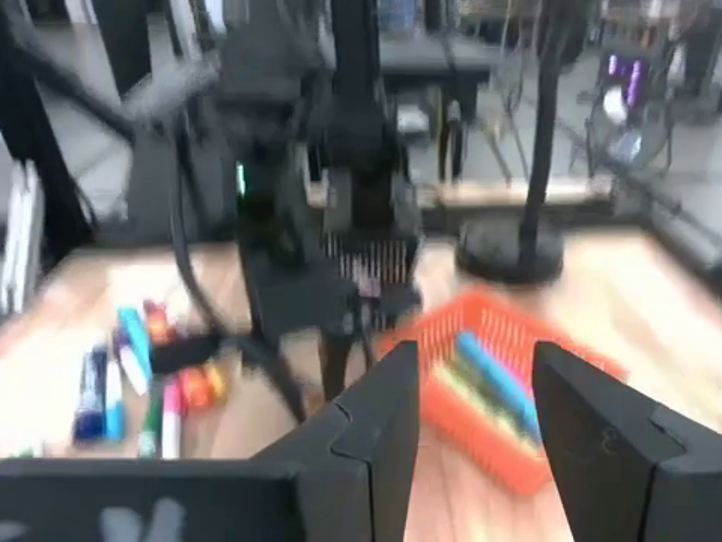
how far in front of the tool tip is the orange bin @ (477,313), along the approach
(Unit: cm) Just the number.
29
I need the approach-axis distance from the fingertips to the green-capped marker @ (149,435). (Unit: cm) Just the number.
19
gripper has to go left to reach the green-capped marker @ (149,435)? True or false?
True.
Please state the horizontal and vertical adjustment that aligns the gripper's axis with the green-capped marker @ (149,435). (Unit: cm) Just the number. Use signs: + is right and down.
-21, 17
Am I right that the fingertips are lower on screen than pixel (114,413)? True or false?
False.
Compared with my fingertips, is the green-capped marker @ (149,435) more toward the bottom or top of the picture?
Bottom.
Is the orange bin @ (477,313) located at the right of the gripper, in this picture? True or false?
True.
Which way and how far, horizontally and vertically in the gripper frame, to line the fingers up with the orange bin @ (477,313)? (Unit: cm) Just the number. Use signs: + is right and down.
3, 13
